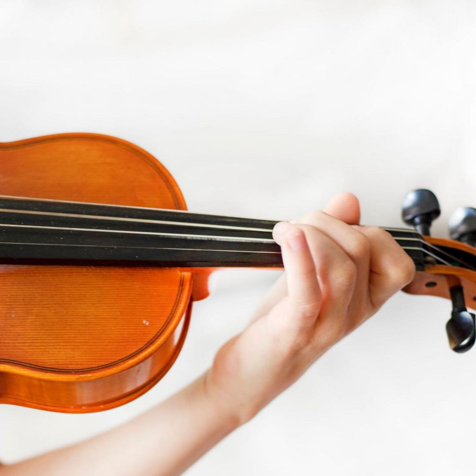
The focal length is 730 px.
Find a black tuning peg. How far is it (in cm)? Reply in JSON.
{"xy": [461, 323], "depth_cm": 36.0}
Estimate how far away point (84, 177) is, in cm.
35.8
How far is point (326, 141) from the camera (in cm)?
46.3
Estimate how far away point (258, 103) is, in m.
0.463
